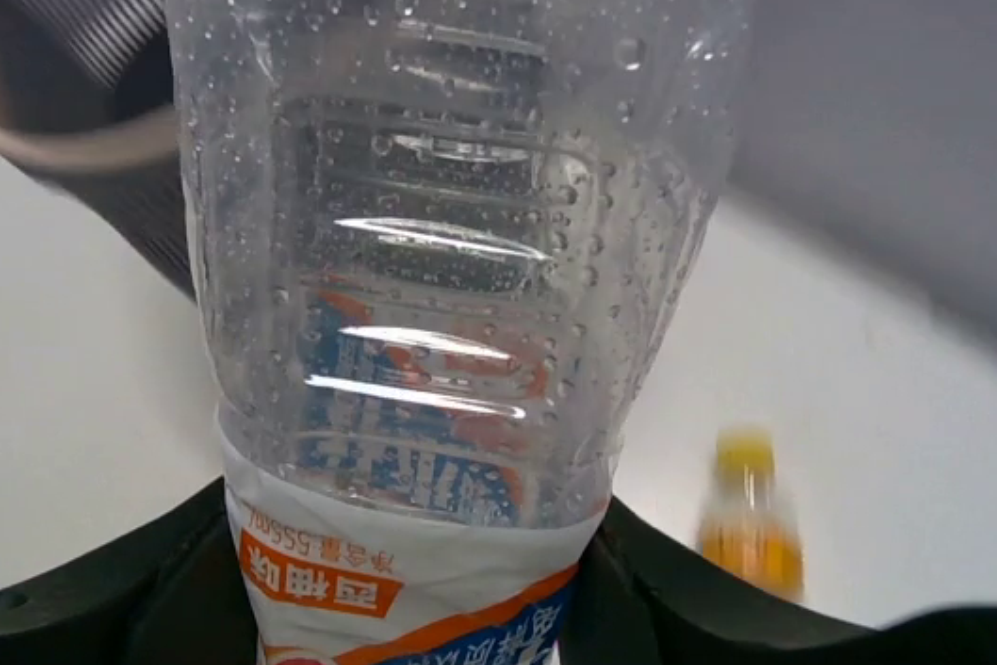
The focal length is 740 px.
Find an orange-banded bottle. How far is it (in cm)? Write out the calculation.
Location: (745, 535)
Edges: (703, 515), (792, 515)
Apparent size = 792 − 703 = 89 px
Physical size ≈ 5.0 cm
Distance = focal length × physical size / apparent size = 740 × 5.0 / 89 = 41.6 cm
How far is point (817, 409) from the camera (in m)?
0.455
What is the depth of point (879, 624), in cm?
40.3
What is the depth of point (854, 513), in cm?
42.8
